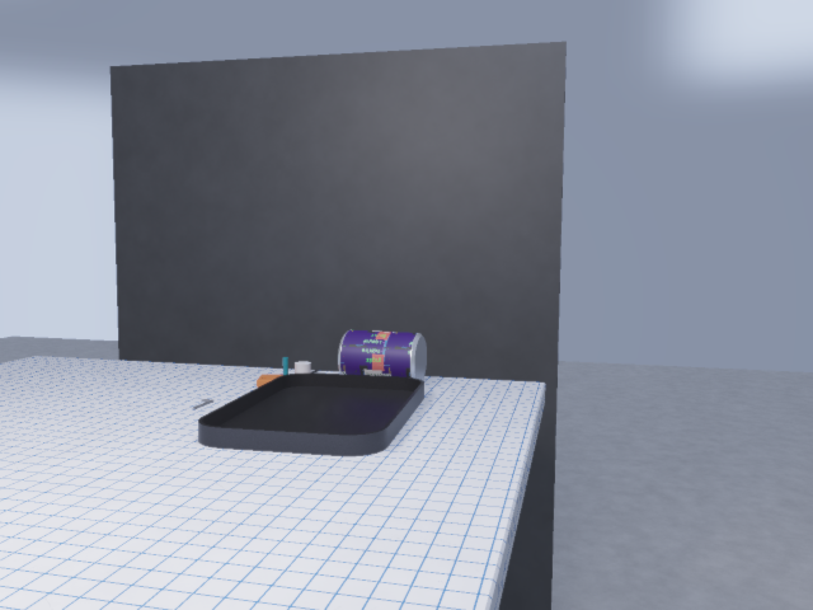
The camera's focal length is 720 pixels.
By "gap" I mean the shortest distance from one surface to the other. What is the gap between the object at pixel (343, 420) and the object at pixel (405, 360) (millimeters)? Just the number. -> 8
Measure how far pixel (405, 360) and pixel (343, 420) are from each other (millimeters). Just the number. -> 186
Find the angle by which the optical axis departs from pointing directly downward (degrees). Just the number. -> 85
